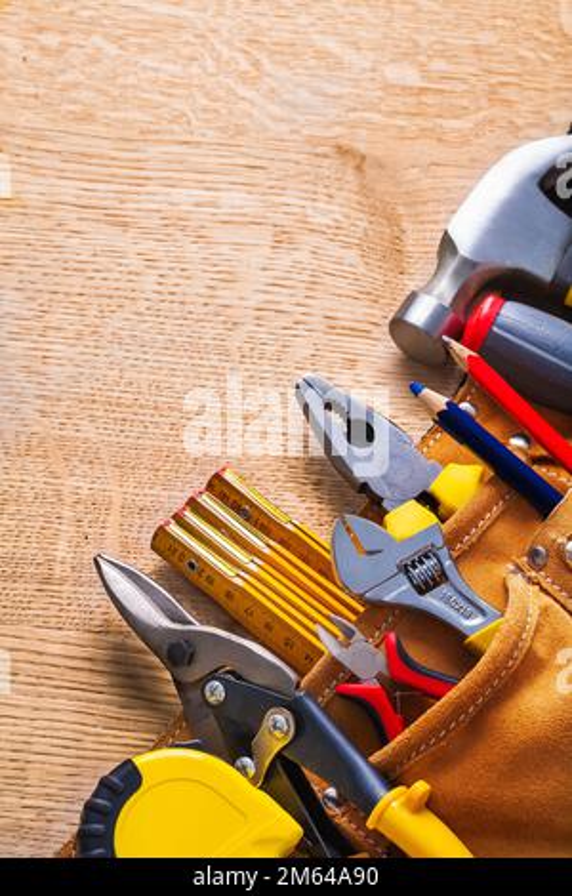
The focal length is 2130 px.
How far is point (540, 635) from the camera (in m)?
0.785
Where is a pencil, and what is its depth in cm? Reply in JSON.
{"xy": [489, 450], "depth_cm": 82.3}
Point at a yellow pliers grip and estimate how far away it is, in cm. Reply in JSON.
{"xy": [414, 824], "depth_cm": 75.7}
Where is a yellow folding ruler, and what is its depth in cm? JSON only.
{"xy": [256, 567], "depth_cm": 83.9}
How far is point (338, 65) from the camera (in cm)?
97.0
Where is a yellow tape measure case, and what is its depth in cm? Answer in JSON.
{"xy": [182, 811], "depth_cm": 76.4}
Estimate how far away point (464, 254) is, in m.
0.885
